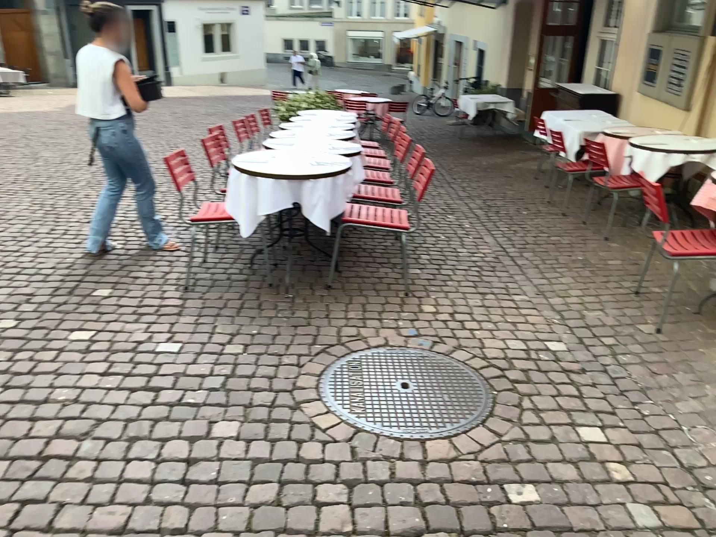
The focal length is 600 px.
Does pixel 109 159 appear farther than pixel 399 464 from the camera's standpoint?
Yes

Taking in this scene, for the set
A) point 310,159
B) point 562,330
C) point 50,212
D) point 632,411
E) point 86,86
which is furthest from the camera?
point 50,212

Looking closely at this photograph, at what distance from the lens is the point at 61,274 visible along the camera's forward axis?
12.0 feet

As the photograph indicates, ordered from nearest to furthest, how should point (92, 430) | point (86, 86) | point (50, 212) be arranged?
point (92, 430), point (86, 86), point (50, 212)

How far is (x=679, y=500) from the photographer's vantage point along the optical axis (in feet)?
6.29

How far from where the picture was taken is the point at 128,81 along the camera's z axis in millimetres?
3951

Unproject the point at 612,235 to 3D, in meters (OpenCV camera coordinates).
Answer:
(2.16, -0.28, 4.93)

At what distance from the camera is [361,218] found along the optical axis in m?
3.58

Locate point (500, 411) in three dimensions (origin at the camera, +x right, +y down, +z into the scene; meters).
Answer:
(0.60, 0.57, 2.38)

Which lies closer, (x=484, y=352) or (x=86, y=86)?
(x=484, y=352)

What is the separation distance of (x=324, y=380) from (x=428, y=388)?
1.45 feet

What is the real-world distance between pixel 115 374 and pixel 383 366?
1.16 meters

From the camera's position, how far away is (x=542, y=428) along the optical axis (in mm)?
2279

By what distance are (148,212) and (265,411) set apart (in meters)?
2.27

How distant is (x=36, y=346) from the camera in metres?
2.75

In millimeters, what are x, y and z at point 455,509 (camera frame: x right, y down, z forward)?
(323, 747, 1851)

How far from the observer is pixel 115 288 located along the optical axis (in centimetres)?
348

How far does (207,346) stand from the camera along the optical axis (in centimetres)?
281

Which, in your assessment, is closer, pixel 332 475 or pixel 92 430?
pixel 332 475

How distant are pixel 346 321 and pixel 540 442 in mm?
1271

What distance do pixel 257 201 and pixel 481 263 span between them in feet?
5.64

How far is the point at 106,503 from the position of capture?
182cm

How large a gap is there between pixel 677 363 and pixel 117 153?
3496mm
